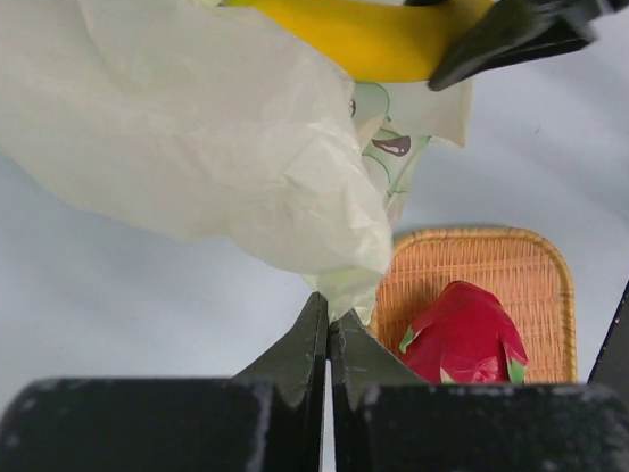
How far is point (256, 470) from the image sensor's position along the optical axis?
3.3 centimetres

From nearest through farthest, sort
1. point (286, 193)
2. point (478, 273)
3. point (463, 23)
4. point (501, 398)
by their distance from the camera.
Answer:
point (501, 398) → point (286, 193) → point (463, 23) → point (478, 273)

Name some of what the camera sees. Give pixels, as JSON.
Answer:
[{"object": "plastic bag", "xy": [193, 121]}]

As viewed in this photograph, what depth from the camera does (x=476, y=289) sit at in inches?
13.26

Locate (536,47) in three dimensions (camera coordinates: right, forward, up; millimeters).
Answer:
(103, 202, 87)

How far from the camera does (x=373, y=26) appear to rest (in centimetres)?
21.0

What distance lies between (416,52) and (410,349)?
0.209m

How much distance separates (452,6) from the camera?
23.1 cm

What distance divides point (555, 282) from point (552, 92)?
19.1cm

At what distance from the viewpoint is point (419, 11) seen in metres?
0.223

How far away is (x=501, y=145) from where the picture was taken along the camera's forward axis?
0.420m

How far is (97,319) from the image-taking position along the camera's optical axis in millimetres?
340

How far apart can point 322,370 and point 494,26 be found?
167mm

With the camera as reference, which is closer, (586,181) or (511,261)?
(511,261)

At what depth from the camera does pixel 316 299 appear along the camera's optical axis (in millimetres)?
136

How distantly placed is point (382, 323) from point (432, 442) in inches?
13.48

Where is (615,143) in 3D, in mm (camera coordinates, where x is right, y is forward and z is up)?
(313, 448, 96)

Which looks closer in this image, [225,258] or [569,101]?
[225,258]
